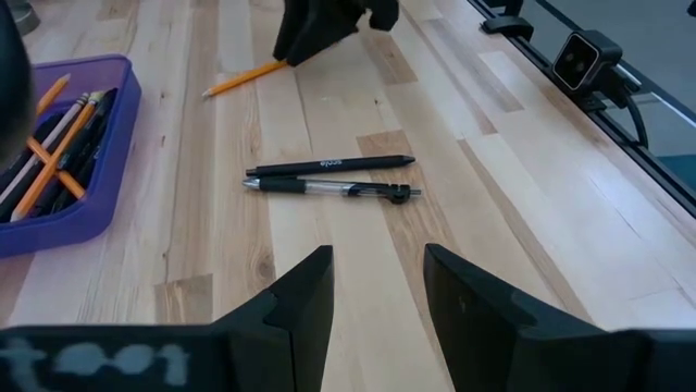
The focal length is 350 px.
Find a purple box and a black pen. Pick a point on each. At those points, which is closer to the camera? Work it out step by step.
Purple box: pixel (78, 223), depth ~ 24.7 cm
Black pen: pixel (393, 161), depth ~ 30.6 cm
Comparison: 24.7 < 30.6
Answer: purple box
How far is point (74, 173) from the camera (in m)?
0.292
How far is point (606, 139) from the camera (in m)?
0.330
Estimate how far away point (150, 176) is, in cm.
30.7
